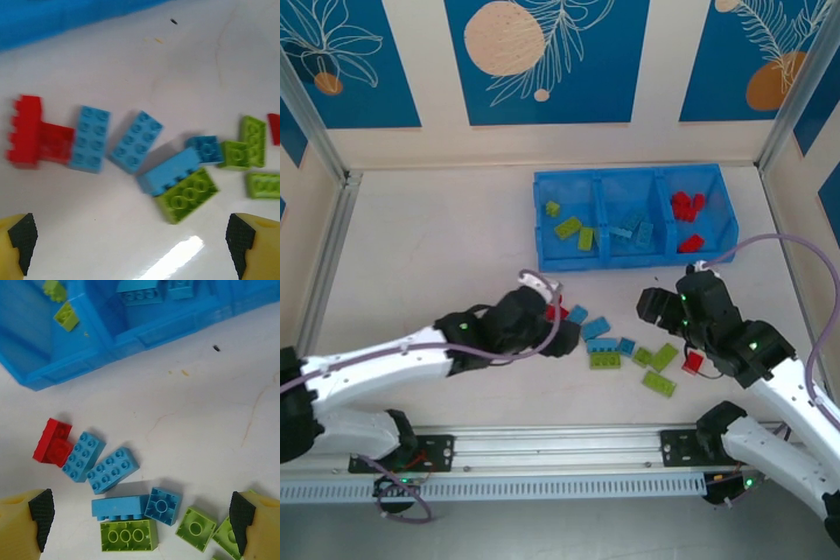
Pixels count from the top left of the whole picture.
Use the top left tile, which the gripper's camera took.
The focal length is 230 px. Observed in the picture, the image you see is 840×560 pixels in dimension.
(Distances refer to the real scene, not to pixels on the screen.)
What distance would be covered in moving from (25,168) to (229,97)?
0.28 meters

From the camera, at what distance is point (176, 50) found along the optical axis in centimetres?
32.3

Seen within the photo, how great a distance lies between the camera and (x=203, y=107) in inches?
12.12

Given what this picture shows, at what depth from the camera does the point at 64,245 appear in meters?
0.20

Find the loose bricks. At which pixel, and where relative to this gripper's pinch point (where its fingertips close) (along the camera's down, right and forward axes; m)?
(136, 141), offset (-0.033, 0.000, 0.145)

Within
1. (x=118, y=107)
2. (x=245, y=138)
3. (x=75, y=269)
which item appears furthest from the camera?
(x=245, y=138)

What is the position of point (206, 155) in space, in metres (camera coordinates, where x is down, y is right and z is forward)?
(0.018, 0.074, 0.261)

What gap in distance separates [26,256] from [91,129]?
153mm

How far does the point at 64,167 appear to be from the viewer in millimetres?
226

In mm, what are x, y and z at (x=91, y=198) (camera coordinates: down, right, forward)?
(58, -48, 226)

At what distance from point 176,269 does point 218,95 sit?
0.734ft

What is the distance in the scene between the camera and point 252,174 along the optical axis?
0.28 metres

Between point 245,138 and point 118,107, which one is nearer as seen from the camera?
point 118,107

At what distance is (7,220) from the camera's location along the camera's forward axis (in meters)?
0.08

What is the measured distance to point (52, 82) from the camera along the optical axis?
24.9cm

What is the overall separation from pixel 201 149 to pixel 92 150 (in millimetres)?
120

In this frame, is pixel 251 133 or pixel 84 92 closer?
pixel 84 92

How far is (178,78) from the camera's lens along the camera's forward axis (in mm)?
309
